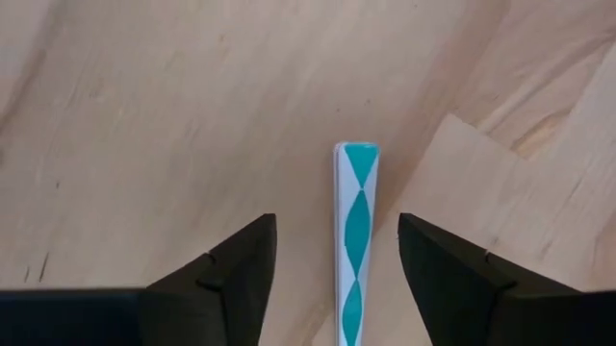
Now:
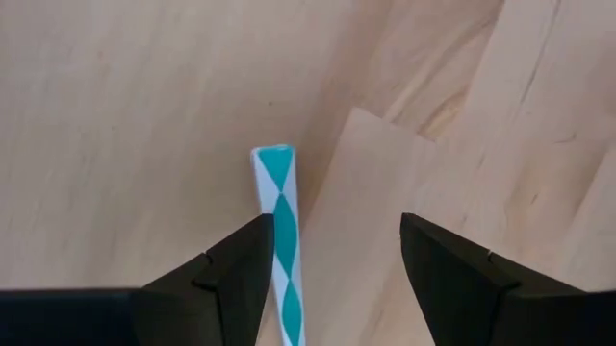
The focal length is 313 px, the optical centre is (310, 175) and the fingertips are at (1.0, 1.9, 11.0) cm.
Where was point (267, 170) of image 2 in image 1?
[351, 165]
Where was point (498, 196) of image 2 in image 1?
[588, 228]
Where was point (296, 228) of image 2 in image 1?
[370, 228]
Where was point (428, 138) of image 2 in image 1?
[520, 156]
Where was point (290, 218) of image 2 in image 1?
[367, 217]
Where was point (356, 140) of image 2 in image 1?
[446, 148]
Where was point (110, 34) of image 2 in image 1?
[234, 20]
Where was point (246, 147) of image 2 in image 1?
[333, 141]
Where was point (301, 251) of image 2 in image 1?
[371, 252]
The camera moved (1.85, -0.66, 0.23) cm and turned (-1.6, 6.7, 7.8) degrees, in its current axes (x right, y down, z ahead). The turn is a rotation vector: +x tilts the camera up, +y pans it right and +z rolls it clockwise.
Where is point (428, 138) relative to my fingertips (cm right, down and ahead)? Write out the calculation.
In image 1: (520, 156)
Lens distortion: small
With the camera's turn undone = (520, 156) rotated by (1.6, -6.7, -7.8) degrees = (467, 125)
Disparity in x = 467 − 428 = 39 px
Pixels from centre = 467 − 310 = 157 px
Depth = (focal length × move right − pixels from centre × move ahead) / disparity = (313 × 1.85 − 157 × 0.23) / 39 = (579.05 − 36.11) / 39 = 542.94 / 39 = 13.9 cm
Right of the camera = (x − centre x) × depth / focal length = (428 − 310) × 13.9 / 313 = 5.2 cm
Down from the camera = (y − centre y) × depth / focal length = (138 − 175) × 13.9 / 313 = -1.6 cm
From the fingertips = (right, down, depth) − fingertips = (5.2, -1.6, 13.9) − (1.0, 1.9, 11.0) = (4.2, -3.5, 2.9) cm
Would the fingertips close on that exact spot? no
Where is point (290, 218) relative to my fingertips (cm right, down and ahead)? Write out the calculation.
In image 1: (367, 217)
Lens distortion: small
With the camera's turn undone = (367, 217) rotated by (1.6, -6.7, -7.8) degrees = (334, 202)
Disparity in x = 334 − 290 = 44 px
Pixels from centre = 334 − 310 = 24 px
Depth = (focal length × move right − pixels from centre × move ahead) / disparity = (313 × 1.85 − 24 × 0.23) / 44 = (579.05 − 5.52) / 44 = 573.53 / 44 = 13.0 cm
Right of the camera = (x − centre x) × depth / focal length = (290 − 310) × 13.0 / 313 = -0.8 cm
Down from the camera = (y − centre y) × depth / focal length = (218 − 175) × 13.0 / 313 = 1.8 cm
From the fingertips = (right, down, depth) − fingertips = (-0.8, 1.8, 13.0) − (1.0, 1.9, 11.0) = (-1.8, -0.1, 2.0) cm
Would the fingertips close on that exact spot? no
